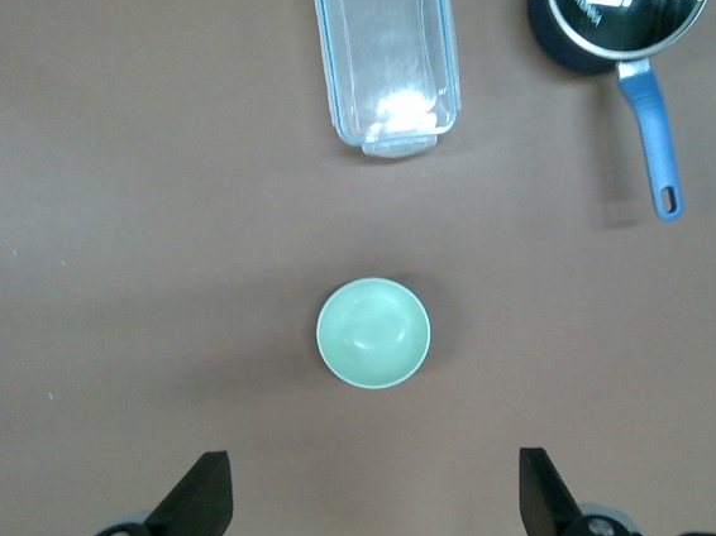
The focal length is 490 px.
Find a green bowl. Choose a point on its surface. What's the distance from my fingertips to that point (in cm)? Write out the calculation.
Where the fingertips would meet: pixel (375, 458), depth ≈ 16.4 cm
Green bowl: pixel (372, 322), depth ≈ 61.6 cm
Forward = object depth − fingertip depth = 61.6 − 16.4 = 45.2 cm
Right of the fingertips ≈ -3.4 cm
Down from the fingertips ≈ -0.6 cm
Total distance = √(forward² + right² + down²) = √(45.2² + (-3.4)² + (-0.6)²) = 45.3 cm
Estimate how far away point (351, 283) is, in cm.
58.6
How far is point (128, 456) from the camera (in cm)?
64.1
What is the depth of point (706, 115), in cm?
59.1
